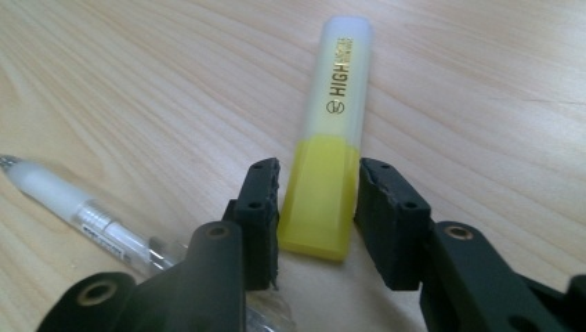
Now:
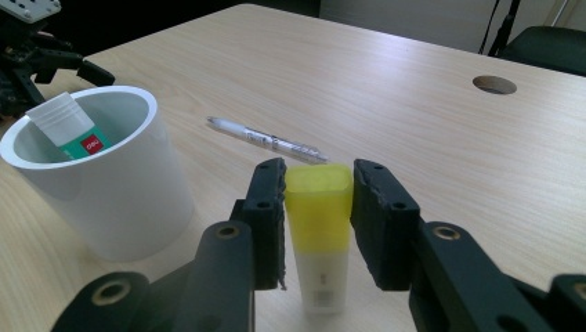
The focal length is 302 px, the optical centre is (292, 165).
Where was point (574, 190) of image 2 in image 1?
out of view
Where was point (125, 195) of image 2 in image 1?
out of view
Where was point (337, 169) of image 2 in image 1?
moved
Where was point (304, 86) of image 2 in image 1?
[268, 37]
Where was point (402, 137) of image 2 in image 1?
[531, 223]
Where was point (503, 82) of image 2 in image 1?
out of view
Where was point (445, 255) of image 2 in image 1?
on the gripper
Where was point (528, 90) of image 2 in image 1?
out of view
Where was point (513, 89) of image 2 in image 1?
out of view
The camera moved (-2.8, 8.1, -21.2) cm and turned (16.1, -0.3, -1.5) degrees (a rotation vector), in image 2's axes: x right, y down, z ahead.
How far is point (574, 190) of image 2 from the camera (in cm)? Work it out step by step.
Match in image 1: out of view, so can't triangulate
Estimated depth ~ 25.0 cm
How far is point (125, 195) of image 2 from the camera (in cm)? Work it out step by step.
Match in image 1: out of view, so can't triangulate
Estimated depth ~ 17.9 cm
